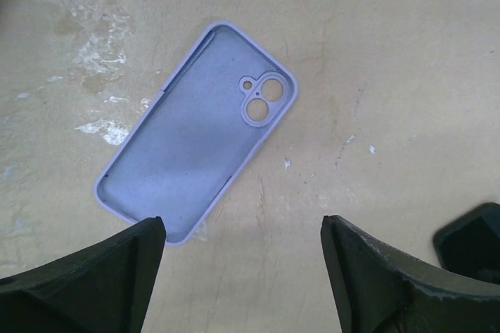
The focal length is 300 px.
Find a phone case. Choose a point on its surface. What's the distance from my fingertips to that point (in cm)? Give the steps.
Where the fingertips would meet: at (243, 222), depth ≈ 14.8 cm
Phone case: at (194, 140), depth ≈ 21.2 cm
Ahead = object depth - fingertip depth = 21.2 - 14.8 = 6.4 cm
Right of the fingertips ≈ -3.8 cm
Down from the fingertips ≈ -4.7 cm
Distance = √(ahead² + right² + down²) = √(6.4² + (-3.8)² + (-4.7)²) = 8.8 cm
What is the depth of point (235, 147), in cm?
21.8
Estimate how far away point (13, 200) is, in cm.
20.4
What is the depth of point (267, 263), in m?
0.249
